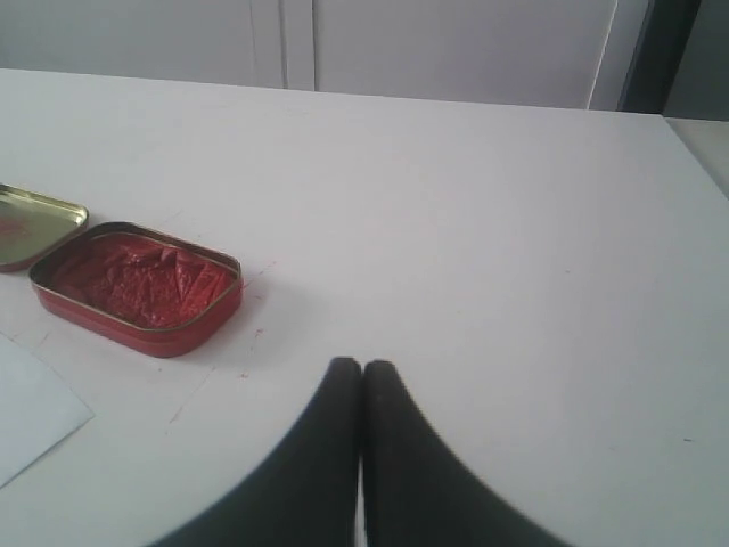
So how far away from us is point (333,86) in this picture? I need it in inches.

The camera is 33.7 in from point (333,86).

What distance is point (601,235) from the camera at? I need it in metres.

The depth is 0.452 m.

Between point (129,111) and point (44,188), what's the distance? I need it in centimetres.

Somewhere around 18.2 cm.

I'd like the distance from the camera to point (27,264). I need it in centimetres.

Somewhere near 41.3 cm.

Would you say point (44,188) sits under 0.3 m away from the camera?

Nope

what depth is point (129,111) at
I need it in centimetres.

Roughly 65.7 cm.

